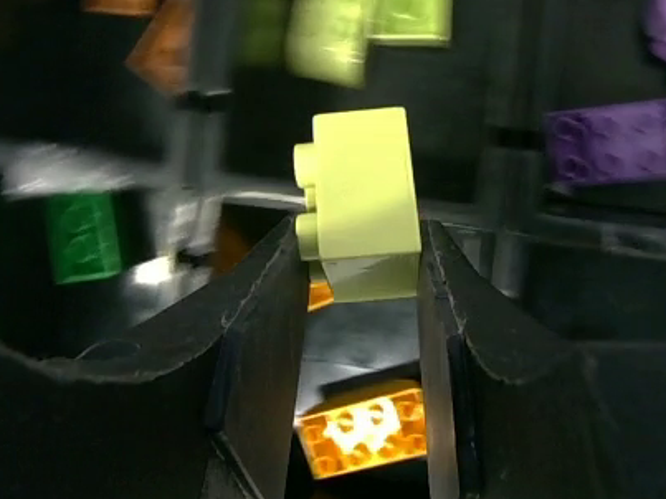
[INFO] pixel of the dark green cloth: Dark green cloth not found.
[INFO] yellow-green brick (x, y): (361, 194)
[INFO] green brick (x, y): (90, 237)
